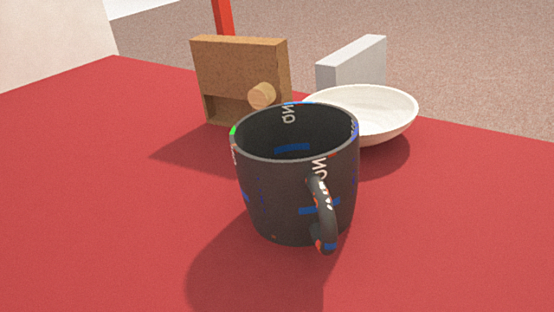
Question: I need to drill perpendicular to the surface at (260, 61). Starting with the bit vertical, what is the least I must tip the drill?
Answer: Approx. 90°

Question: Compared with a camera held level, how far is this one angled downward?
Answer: Approx. 30°

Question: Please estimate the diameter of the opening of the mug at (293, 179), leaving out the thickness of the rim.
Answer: Approx. 87mm

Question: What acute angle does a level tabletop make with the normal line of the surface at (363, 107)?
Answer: Approx. 53°

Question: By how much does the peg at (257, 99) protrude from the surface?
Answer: Approx. 18mm

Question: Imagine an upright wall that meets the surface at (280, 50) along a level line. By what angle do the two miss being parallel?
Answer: Approx. 0°

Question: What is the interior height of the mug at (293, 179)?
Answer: Approx. 70mm

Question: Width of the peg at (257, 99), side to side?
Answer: Approx. 23mm

